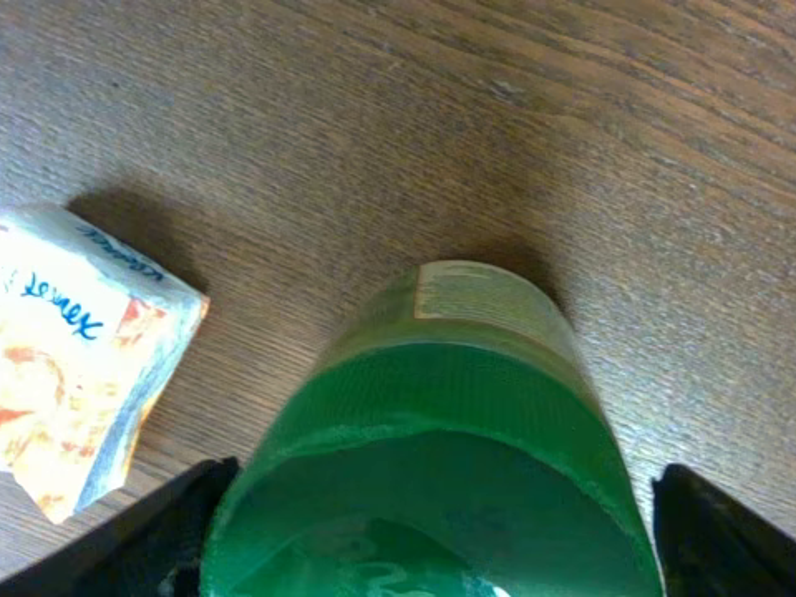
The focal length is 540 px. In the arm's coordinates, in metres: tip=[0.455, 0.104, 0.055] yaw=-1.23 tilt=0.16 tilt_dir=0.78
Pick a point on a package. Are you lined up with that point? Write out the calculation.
Package: at (72, 320)
Spot straight below the gripper: (433, 494)
Gap right in the image ≈ -0.093 m
Gap up in the image ≈ 0.017 m
Image right, in the arm's axes = (cos(yaw), sin(yaw)) = (cos(-1.23), sin(-1.23)) = (0.334, -0.942)
Image up, in the arm's axes = (-sin(yaw), cos(yaw)) = (0.942, 0.334)
Move = gap right × image right + gap up × image up = -0.093 × (0.334, -0.942) + 0.017 × (0.942, 0.334) = (-0.015, 0.093) m
Goal = tip + move = (0.455, 0.104) + (-0.015, 0.093) = (0.440, 0.197) m
Length of the move = √((-0.015)² + 0.093²) = 0.094 m
Lined up (within 0.02 m)? 0.094 ≥ 0.02, so no
